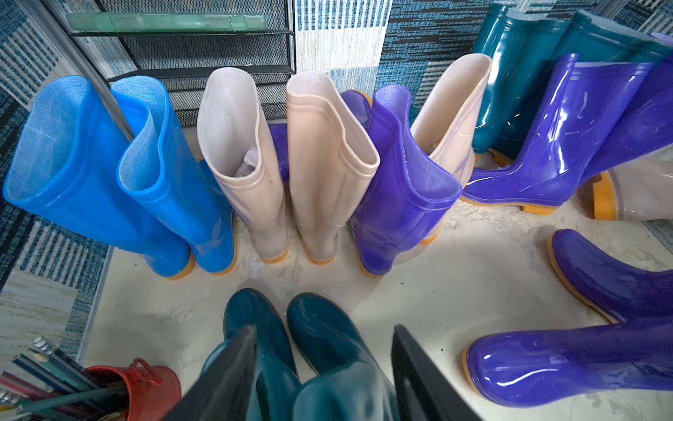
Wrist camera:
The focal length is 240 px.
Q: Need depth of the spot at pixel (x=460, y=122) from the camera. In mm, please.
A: 274mm
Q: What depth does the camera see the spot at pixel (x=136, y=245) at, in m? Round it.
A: 0.32m
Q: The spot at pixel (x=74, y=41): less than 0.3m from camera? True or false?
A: False
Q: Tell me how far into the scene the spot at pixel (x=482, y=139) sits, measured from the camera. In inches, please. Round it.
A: 21in
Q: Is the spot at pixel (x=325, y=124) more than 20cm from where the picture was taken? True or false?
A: True
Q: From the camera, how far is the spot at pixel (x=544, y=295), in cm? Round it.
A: 43cm
